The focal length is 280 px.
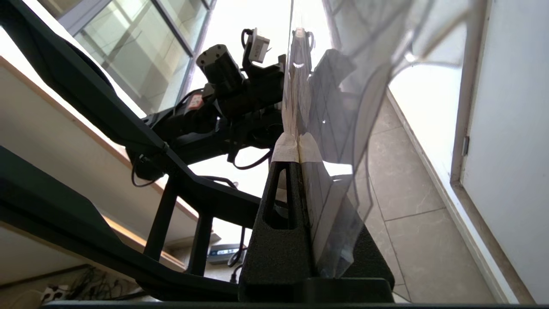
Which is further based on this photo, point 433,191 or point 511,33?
point 433,191

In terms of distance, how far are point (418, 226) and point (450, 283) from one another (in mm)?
271

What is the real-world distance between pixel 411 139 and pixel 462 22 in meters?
1.004

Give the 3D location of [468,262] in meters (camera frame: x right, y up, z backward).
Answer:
(0.795, -0.443, -1.163)

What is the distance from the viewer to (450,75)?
2.909 feet

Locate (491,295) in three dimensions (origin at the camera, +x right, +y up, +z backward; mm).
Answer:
(817, -534, -1068)

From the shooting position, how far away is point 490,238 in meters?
1.025

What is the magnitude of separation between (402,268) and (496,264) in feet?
1.174

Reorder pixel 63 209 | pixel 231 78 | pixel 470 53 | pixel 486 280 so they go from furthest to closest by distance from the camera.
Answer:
1. pixel 486 280
2. pixel 470 53
3. pixel 231 78
4. pixel 63 209

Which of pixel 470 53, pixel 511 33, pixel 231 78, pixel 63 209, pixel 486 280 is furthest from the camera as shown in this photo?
pixel 486 280

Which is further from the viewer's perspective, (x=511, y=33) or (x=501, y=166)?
(x=501, y=166)

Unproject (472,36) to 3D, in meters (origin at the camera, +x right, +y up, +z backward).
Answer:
(0.513, 0.314, -0.735)

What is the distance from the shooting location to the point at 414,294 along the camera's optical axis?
1166mm

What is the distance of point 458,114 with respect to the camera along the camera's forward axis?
941mm

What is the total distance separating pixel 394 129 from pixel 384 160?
0.843 feet

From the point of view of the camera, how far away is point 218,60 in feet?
1.253

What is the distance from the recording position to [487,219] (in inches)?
40.68

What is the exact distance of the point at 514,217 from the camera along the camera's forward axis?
83.1cm

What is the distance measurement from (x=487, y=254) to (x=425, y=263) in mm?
263

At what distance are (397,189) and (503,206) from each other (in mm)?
627

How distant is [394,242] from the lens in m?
1.331

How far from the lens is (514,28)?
0.587 meters
